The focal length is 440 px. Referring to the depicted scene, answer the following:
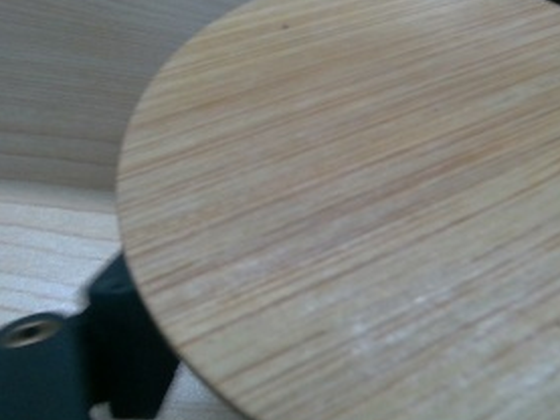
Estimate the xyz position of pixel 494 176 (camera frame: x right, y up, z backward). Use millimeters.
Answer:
(32, 5, -63)

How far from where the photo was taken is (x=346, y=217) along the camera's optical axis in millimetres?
61

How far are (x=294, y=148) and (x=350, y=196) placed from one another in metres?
0.012

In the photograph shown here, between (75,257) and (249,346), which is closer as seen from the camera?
(249,346)

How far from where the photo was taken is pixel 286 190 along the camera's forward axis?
64 millimetres

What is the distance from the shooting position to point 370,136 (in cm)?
6.8

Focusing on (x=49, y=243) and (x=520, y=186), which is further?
(x=49, y=243)

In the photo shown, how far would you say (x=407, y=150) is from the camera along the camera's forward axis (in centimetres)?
6.6

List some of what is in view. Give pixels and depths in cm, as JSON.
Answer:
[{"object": "lid", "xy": [427, 194], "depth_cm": 6.2}]

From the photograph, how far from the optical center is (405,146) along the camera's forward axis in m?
0.067

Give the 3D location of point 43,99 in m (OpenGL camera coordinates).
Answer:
(-0.098, 0.046, -0.195)

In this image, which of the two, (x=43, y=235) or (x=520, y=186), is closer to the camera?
(x=520, y=186)

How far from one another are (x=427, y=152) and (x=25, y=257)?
138 mm

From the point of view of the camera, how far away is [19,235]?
0.516ft

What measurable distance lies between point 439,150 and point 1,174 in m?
0.166

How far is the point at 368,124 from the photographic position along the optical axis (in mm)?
70

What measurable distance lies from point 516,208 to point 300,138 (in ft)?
0.111

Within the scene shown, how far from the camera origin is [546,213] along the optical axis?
0.059 m
